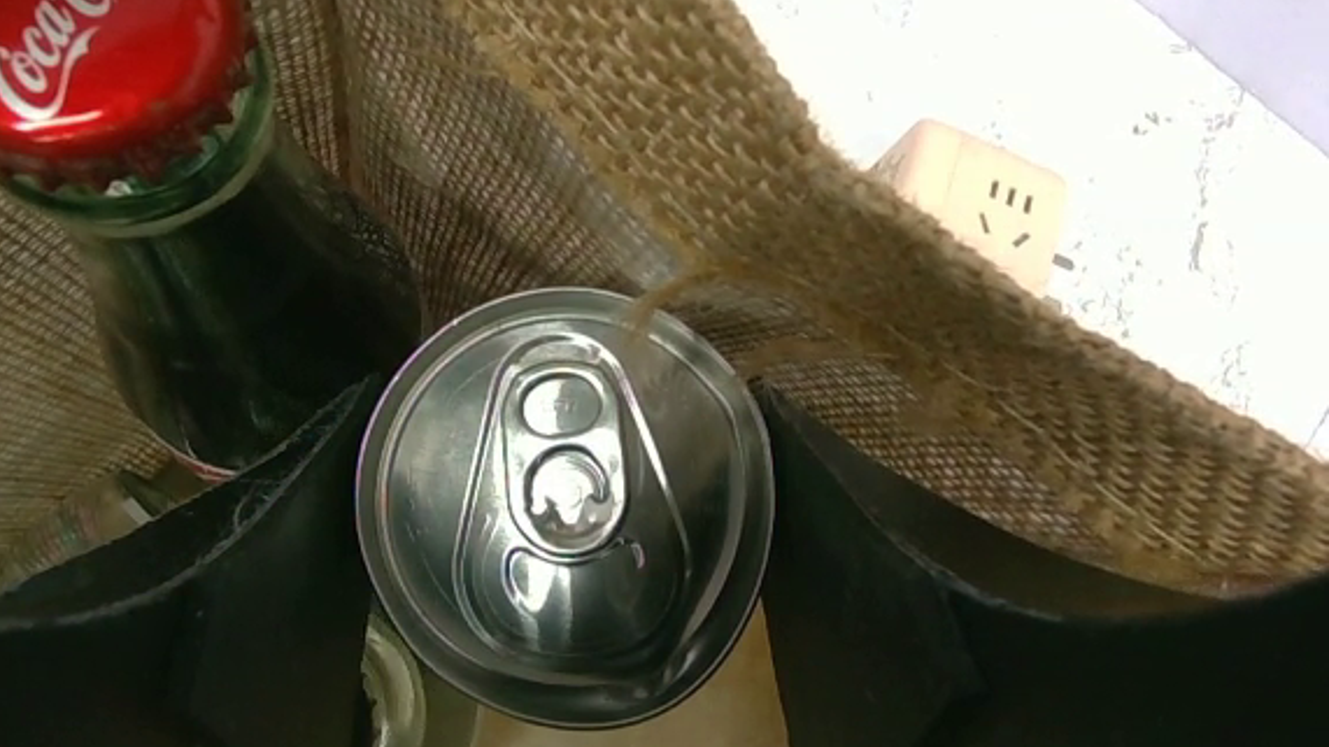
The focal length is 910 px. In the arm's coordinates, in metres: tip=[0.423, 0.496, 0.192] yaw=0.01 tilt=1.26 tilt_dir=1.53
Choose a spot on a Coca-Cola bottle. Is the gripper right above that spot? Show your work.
Coca-Cola bottle: at (73, 36)
Where the gripper would land: (567, 408)
Error right in the picture ≈ -0.054 m
Error up in the picture ≈ 0.012 m
Picture right, in the arm's axes = (cos(yaw), sin(yaw)) = (cos(0.01), sin(0.01)) = (1.000, 0.010)
Picture up, in the arm's axes = (-sin(yaw), cos(yaw)) = (-0.010, 1.000)
Move = error right * picture right + error up * picture up = -0.054 * (1.000, 0.010) + 0.012 * (-0.010, 1.000) = (-0.054, 0.011) m
Target = tip + move = (0.423, 0.496) + (-0.054, 0.011) = (0.369, 0.507) m
Distance to move = sqrt((-0.054)^2 + 0.011^2) = 0.055 m
Lined up (within 0.02 m)? 0.055 >= 0.02, so no
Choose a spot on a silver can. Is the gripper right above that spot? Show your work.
Silver can: at (566, 478)
Where the gripper would land: (567, 408)
Error right in the picture ≈ -0.005 m
Error up in the picture ≈ -0.017 m
Picture right, in the arm's axes = (cos(yaw), sin(yaw)) = (cos(0.01), sin(0.01)) = (1.000, 0.010)
Picture up, in the arm's axes = (-sin(yaw), cos(yaw)) = (-0.010, 1.000)
Move = error right * picture right + error up * picture up = -0.005 * (1.000, 0.010) + (-0.017) * (-0.010, 1.000) = (-0.005, -0.017) m
Target = tip + move = (0.423, 0.496) + (-0.005, -0.017) = (0.418, 0.479) m
Distance to move = sqrt((-0.005)^2 + (-0.017)^2) = 0.018 m
Lined up (within 0.02 m)? 0.018 < 0.02, so yes
